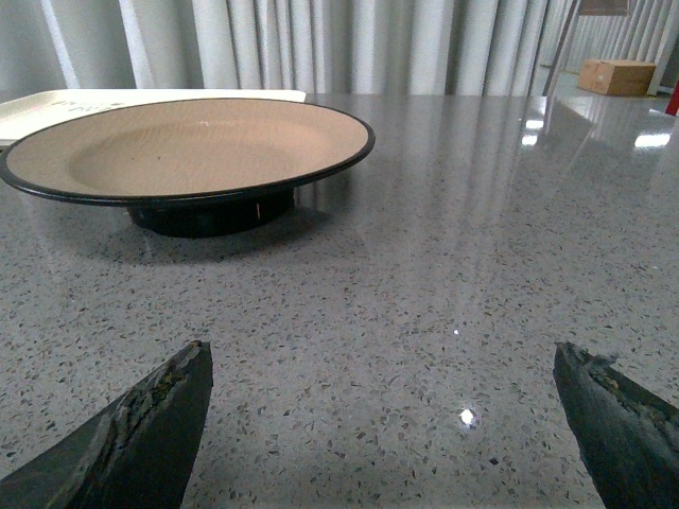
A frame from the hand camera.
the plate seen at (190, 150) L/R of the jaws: Left
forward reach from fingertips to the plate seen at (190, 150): 26 centimeters
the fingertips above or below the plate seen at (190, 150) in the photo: Below
